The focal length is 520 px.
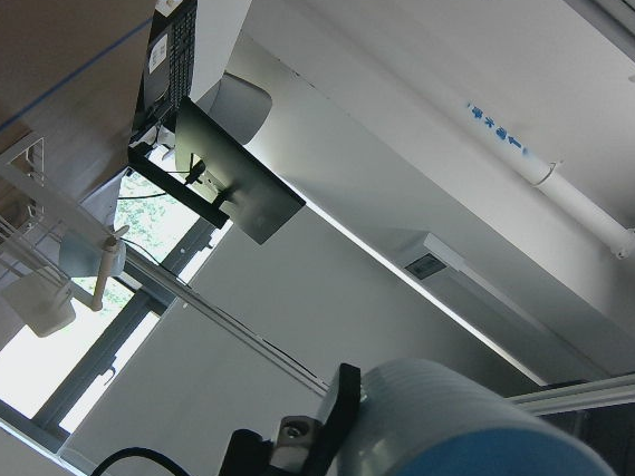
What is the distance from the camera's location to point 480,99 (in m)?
2.703

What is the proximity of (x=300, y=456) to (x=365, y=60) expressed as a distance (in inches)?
99.05

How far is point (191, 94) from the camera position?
1.588m

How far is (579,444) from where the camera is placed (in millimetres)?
144

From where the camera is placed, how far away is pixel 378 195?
268.1 centimetres

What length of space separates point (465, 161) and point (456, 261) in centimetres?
52.3

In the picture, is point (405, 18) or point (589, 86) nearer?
point (589, 86)

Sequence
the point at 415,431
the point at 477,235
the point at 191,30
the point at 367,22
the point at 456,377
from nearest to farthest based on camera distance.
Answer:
the point at 415,431
the point at 456,377
the point at 191,30
the point at 367,22
the point at 477,235

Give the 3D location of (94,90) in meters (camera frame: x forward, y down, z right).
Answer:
(0.719, -0.206, -0.312)

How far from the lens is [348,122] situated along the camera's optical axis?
94.24 inches

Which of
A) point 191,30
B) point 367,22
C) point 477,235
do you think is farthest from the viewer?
point 477,235

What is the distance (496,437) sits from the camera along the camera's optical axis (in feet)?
0.462

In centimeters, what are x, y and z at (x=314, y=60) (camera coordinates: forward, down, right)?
(238.5, -81.7, -1.6)

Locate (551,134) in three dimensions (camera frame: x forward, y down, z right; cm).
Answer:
(274.3, -54.5, 122.9)

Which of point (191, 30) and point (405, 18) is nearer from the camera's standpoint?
point (191, 30)

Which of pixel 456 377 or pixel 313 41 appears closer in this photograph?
pixel 456 377

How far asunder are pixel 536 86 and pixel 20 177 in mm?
2544

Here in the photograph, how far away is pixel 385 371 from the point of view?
0.654ft

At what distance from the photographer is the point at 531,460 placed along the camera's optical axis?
14.3cm

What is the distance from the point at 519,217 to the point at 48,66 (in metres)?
2.349

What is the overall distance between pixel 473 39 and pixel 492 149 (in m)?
0.560

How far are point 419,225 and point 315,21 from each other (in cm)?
112.9

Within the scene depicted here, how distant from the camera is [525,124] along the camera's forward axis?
277.7 centimetres
